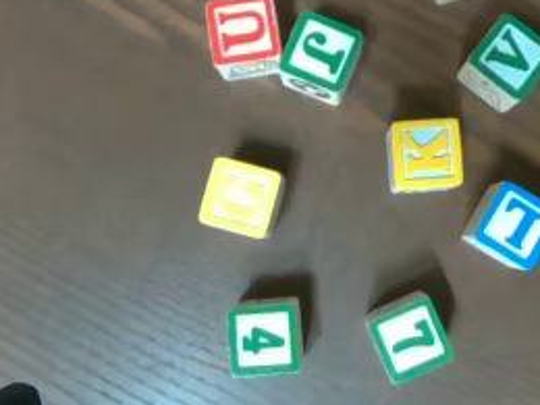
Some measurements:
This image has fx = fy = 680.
Operator: Estimate depth: the point at x=275, y=208. I need it in cm. Answer in a sentence.
Robot: The camera sees the point at x=275, y=208 at a depth of 31 centimetres.
Operator: How much distance separates the camera from the point at x=256, y=322 in cm? Answer in a sentence.
Robot: The camera is separated from the point at x=256, y=322 by 30 centimetres.
Operator: Please tell me the depth of the point at x=129, y=187 as seen from the camera. I need it in cm. Answer in a sentence.
Robot: In camera coordinates, the point at x=129, y=187 has a depth of 34 centimetres.
Operator: What distance separates the point at x=287, y=69 from the camera in cm? Answer in a sentence.
Robot: The scene depth at the point at x=287, y=69 is 30 centimetres.
Operator: Say whether the point at x=61, y=235 is located less than 68 centimetres from the camera that shot this. Yes or no?
Robot: yes
